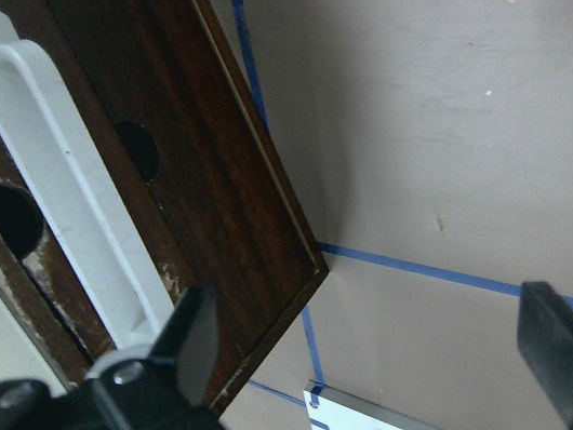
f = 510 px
Input: Tell me whether the hand should shift up or down, as the wrist camera sees it, to point at the white handle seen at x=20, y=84.
Output: Up.
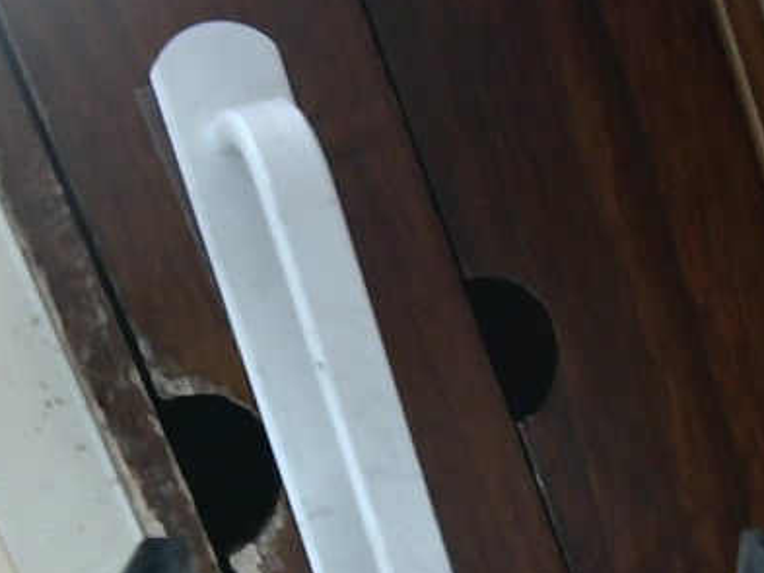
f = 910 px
Input: Tell me whether the hand should shift up or down, as the wrist camera sees it, to point at the white handle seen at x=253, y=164.
Output: Up.
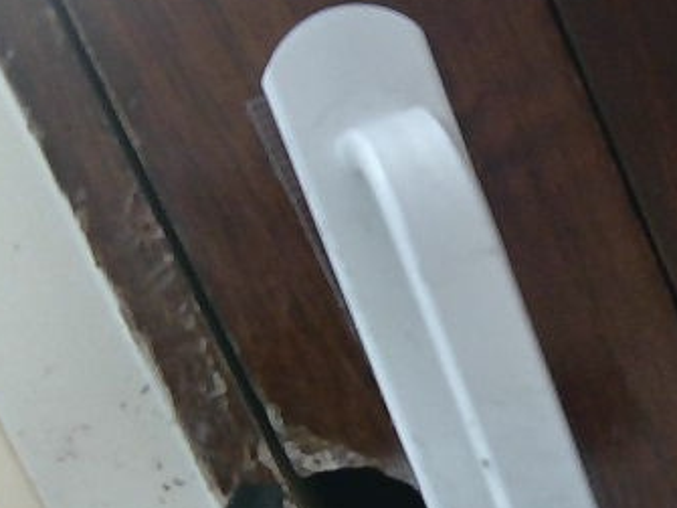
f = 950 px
Input: Tell me whether the hand should shift up or down, as the wrist camera sees it, to point at the white handle.
Output: Up.
